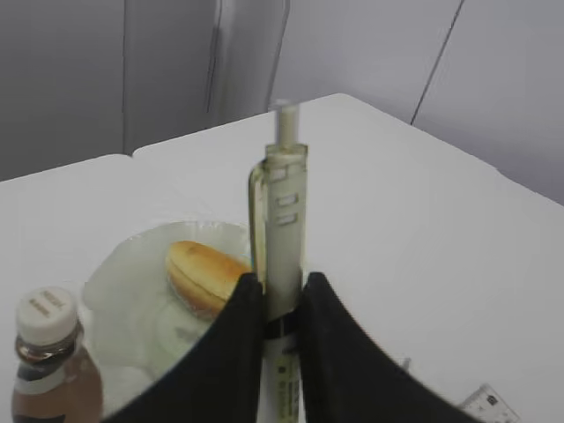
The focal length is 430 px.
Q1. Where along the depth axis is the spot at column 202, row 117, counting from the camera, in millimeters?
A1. 1519 mm

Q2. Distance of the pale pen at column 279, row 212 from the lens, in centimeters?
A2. 10.8 cm

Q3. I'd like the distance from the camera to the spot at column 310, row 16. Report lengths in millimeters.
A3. 1210 mm

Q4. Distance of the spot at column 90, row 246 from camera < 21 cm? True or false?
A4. false

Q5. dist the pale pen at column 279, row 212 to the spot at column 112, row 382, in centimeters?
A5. 36.1 cm

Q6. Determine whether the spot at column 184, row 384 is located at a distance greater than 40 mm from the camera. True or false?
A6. true

